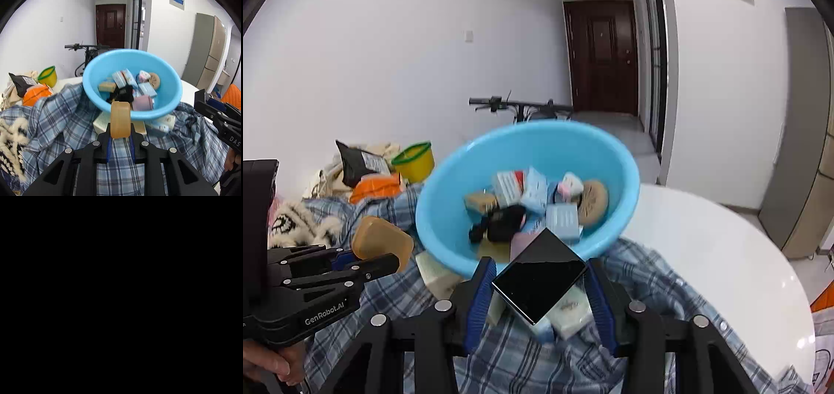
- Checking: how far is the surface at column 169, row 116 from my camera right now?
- 0.261 meters
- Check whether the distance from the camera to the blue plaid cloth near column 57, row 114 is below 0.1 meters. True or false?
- false
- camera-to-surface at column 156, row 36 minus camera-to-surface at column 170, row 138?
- 0.901 meters
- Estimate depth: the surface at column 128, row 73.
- 0.323 meters
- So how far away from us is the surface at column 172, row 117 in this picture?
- 0.257 meters
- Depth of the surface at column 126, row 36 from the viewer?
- 3.074 meters
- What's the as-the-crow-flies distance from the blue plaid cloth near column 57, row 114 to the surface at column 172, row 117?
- 0.320 meters
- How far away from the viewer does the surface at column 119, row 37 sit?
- 3.250 meters
